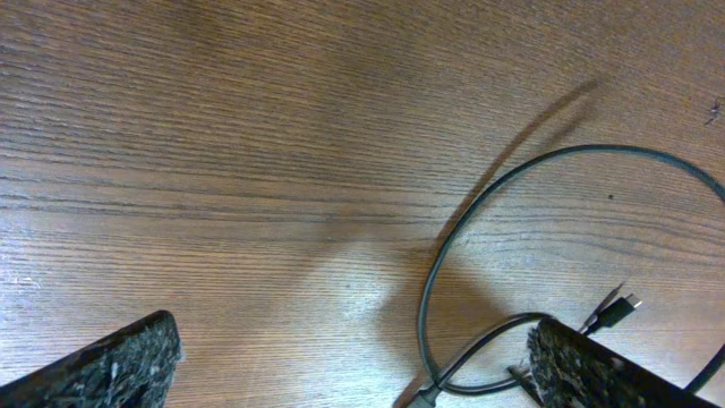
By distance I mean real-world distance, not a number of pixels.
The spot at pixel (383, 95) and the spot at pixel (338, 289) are 9.8 cm apart.
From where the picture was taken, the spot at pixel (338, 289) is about 18.9 cm away.
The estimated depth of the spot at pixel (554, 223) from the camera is 21.7 cm.
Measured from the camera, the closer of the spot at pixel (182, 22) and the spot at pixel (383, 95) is the spot at pixel (182, 22).
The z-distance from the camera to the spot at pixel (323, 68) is 14.0 cm.
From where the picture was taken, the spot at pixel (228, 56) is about 12.8 cm away.
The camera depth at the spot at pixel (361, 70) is 14.4 cm.
